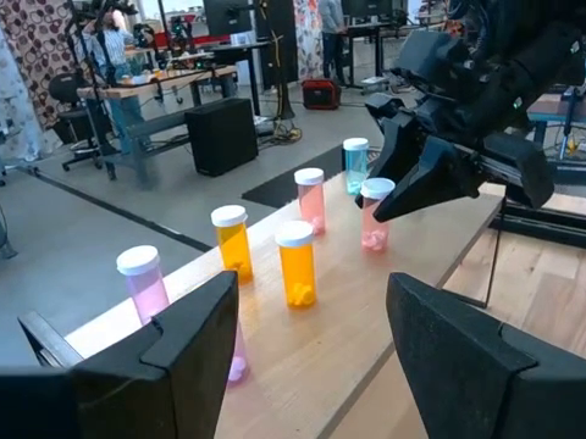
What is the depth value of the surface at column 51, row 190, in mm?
Somewhere near 3495 millimeters.
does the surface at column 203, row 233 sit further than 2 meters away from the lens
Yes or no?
Yes
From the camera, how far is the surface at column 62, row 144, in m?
Depth: 4.471 meters.
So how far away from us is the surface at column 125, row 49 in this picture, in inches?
129.2 inches.
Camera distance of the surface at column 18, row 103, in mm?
Around 3947 millimeters.
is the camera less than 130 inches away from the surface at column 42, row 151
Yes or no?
No
